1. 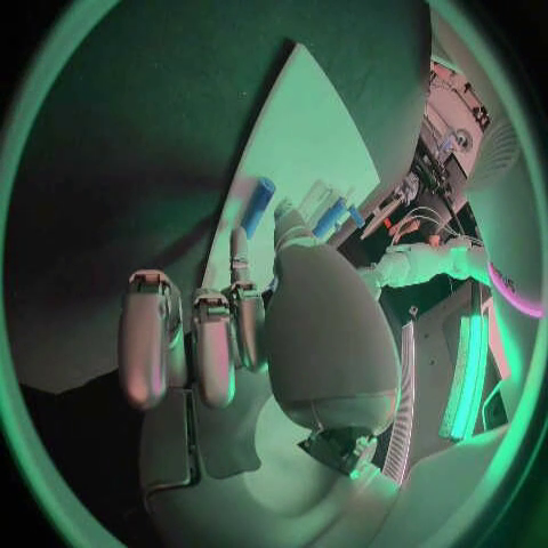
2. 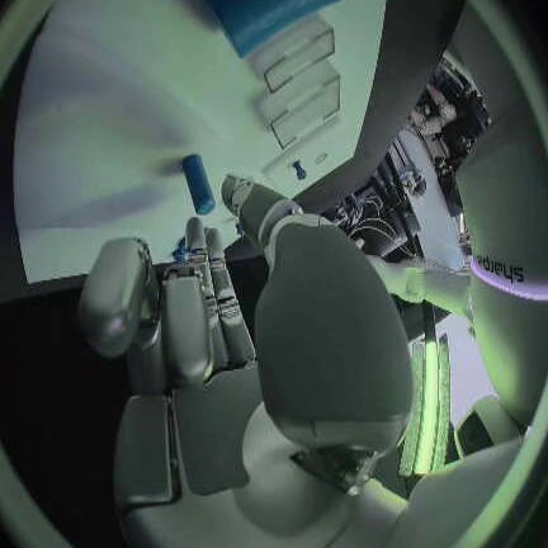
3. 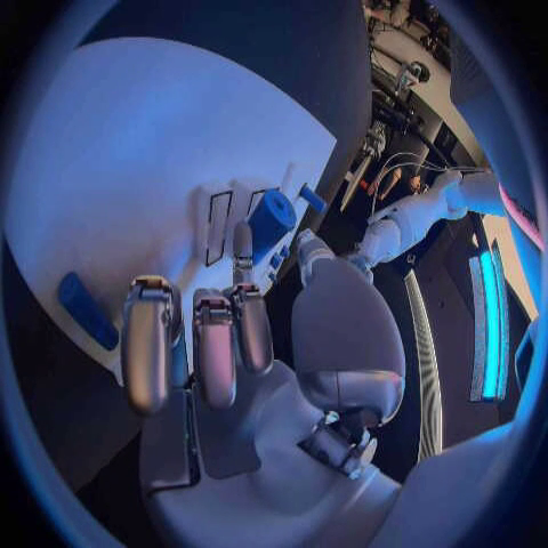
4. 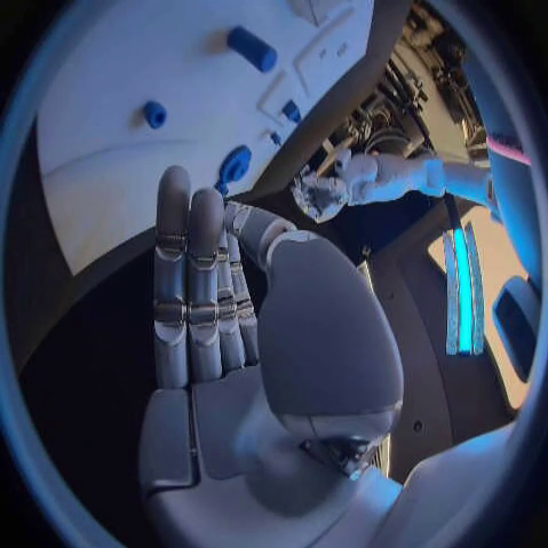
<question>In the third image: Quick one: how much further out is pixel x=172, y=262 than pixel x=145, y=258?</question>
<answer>About 2.4 cm further away.</answer>
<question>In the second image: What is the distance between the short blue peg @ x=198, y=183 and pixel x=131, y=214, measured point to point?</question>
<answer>Somewhere around 9.0 cm.</answer>
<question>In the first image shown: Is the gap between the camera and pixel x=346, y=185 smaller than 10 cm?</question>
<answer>No.</answer>
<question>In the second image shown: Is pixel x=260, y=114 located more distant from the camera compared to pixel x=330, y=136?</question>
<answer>No.</answer>
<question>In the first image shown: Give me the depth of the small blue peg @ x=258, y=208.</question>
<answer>Looks like 12.0 cm.</answer>
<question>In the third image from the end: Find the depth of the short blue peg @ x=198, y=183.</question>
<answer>11.2 cm.</answer>
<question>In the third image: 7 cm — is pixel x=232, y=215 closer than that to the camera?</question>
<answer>No.</answer>
